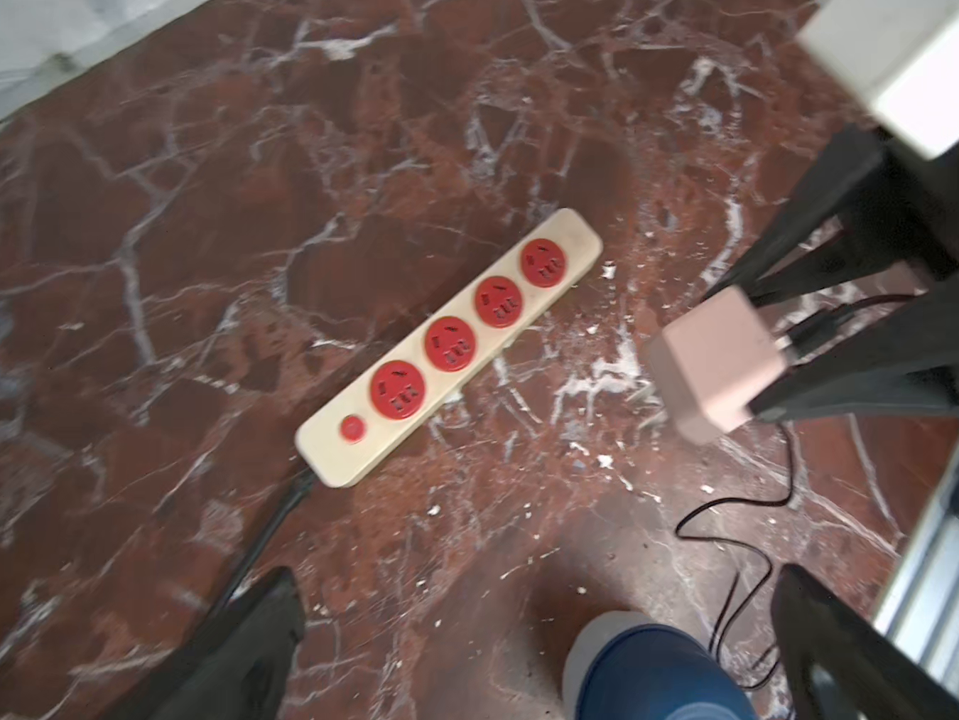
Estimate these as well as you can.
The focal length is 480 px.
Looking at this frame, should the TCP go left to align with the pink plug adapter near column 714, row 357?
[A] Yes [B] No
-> B
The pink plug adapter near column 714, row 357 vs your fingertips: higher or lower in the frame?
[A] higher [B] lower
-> A
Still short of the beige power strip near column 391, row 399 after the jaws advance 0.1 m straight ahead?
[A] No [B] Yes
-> B
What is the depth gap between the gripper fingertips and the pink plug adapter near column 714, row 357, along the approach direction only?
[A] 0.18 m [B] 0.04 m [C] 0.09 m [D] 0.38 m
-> C
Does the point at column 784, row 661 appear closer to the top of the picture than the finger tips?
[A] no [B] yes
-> A
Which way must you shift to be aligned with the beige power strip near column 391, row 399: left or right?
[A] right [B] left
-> B
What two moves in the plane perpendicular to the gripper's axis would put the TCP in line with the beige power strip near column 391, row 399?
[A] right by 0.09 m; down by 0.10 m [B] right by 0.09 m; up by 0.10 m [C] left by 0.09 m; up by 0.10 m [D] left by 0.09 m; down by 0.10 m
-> D
